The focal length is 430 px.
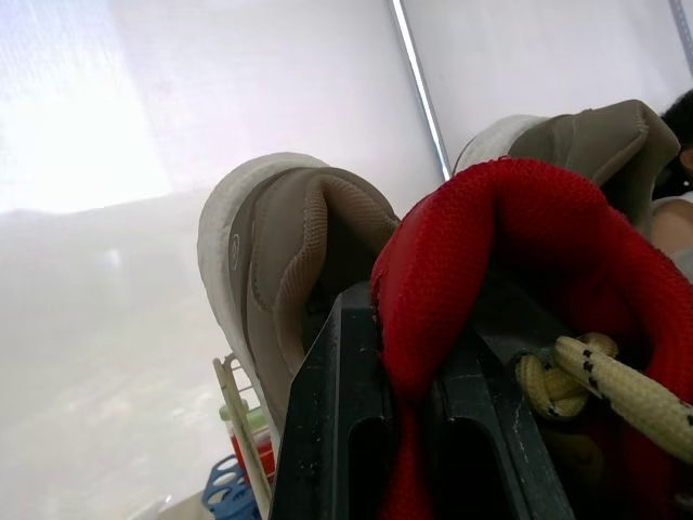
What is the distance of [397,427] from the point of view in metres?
0.06

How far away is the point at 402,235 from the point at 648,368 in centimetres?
4.1

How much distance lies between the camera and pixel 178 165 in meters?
0.77

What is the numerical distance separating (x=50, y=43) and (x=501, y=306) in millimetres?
894

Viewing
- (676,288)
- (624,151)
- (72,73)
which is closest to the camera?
(676,288)

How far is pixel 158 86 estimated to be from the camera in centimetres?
76.5

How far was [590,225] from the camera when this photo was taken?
6.5cm

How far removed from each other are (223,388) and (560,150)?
190mm

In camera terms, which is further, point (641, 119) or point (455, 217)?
point (641, 119)

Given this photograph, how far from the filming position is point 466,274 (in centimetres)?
6.2

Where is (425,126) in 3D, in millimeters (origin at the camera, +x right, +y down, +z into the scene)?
(180, -314, 992)

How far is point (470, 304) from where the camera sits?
64 millimetres

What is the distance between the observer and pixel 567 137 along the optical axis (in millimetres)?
190

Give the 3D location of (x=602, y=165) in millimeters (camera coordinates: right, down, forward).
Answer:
(107, -40, 178)

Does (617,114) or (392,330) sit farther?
(617,114)

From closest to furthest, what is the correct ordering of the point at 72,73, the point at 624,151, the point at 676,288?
the point at 676,288 → the point at 624,151 → the point at 72,73

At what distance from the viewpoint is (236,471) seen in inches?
19.02

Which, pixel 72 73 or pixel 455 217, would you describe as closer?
pixel 455 217

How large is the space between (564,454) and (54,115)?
0.86 m

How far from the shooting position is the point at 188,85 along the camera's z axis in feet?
2.58

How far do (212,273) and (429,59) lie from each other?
96.6cm

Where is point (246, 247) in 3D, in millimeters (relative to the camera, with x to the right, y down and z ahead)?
(-31, -4, 133)

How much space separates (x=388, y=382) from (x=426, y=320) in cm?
1.1
